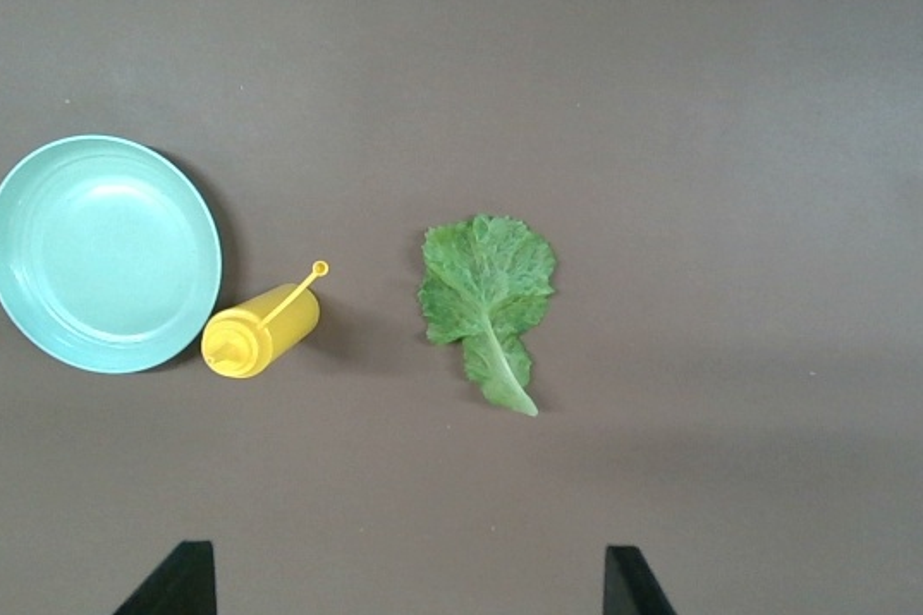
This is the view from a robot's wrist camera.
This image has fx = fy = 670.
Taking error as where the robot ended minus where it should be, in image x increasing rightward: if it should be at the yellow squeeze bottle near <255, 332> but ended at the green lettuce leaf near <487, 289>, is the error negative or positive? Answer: positive
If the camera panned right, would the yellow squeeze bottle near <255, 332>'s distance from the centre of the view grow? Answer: yes
